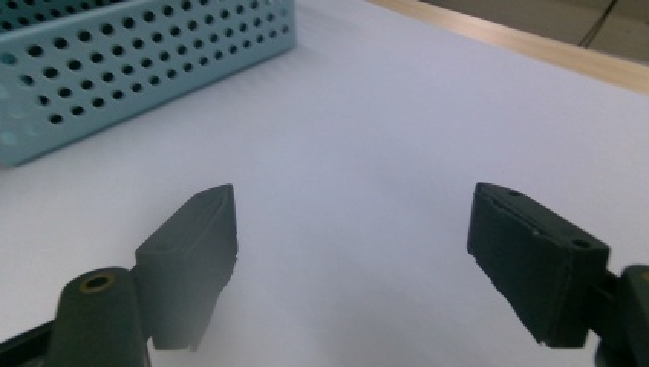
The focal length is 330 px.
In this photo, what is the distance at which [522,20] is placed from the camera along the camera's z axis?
125.3 centimetres

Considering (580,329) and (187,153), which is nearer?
(580,329)

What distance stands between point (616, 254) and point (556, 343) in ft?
0.501

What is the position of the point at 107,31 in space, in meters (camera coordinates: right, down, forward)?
(-0.155, -0.109, 0.237)

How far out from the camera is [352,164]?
0.767 feet

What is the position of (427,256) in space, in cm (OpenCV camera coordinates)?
(5.7, 4.0, 18.3)

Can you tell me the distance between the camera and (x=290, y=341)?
0.512ft

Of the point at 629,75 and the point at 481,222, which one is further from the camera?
the point at 629,75

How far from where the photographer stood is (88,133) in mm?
262

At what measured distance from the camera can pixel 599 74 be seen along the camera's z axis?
12.30 inches

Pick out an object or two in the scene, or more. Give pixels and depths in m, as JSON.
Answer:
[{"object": "table", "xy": [398, 130], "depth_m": 0.256}, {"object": "light blue basket", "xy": [130, 61], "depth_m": 0.253}]

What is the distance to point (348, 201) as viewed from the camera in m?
0.211

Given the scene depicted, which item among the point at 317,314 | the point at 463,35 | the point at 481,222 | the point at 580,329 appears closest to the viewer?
the point at 580,329

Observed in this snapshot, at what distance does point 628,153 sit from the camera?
22.8cm

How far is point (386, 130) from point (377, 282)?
0.126 meters

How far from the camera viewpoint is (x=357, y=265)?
18.1cm

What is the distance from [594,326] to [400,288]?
0.358ft

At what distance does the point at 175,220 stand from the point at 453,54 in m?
0.334
